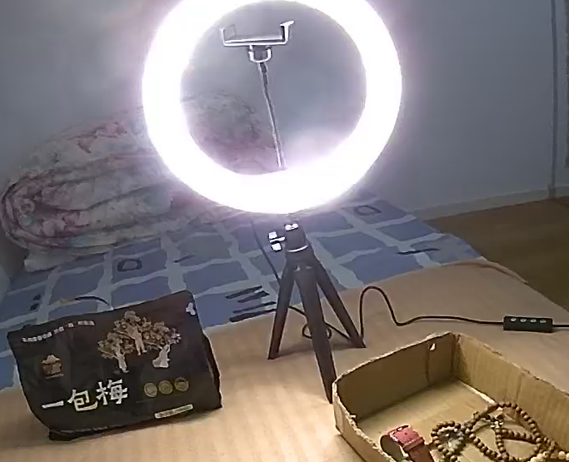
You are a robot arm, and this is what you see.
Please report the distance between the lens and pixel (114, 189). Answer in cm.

124.7

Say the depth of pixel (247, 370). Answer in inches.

25.5

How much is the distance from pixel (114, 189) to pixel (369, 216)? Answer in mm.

633

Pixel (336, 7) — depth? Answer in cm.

48.1

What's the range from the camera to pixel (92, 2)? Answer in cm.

149.4

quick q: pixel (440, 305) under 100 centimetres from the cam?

yes

